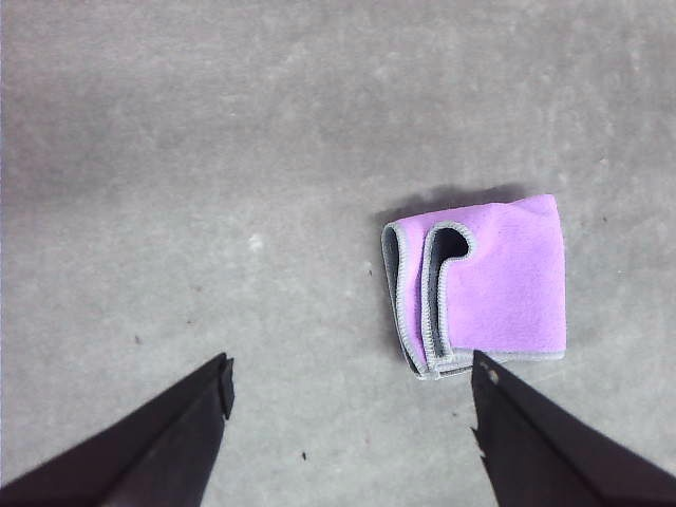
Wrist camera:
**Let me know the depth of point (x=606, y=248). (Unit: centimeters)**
40.4 centimeters

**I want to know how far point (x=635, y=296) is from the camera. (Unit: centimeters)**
41.5 centimeters

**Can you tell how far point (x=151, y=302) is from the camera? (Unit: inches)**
10.8 inches

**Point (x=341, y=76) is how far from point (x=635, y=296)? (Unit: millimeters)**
309 millimeters

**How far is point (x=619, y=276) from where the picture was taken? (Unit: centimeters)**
40.9 centimeters

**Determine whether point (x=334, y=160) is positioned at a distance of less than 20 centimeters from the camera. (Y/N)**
N

